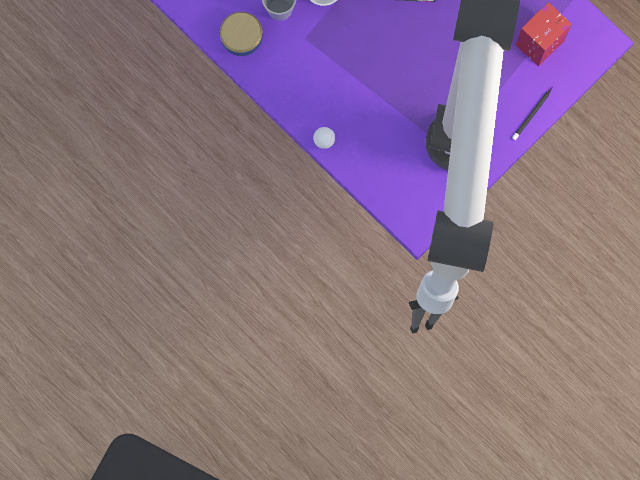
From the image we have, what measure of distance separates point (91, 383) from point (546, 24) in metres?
1.463

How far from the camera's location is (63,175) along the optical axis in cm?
454.1

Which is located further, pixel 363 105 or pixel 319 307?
pixel 319 307

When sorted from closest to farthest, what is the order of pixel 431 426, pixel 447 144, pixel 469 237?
1. pixel 469 237
2. pixel 447 144
3. pixel 431 426

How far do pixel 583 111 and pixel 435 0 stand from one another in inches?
34.95

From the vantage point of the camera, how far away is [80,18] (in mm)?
4610

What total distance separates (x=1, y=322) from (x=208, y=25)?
1068 millimetres

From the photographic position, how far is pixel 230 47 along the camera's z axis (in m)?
3.751

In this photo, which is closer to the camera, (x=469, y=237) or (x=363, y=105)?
(x=469, y=237)

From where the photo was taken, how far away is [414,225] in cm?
372.0

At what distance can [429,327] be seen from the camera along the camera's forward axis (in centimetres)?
340.2

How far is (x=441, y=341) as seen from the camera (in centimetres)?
446.4

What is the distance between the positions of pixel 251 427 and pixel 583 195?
38.08 inches

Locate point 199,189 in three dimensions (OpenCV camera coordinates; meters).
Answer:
(-0.289, -0.121, 4.533)

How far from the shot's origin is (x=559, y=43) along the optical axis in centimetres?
375.2

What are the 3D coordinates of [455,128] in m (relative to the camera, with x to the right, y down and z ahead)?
(0.226, -0.186, 3.152)

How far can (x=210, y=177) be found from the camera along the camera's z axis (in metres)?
4.538
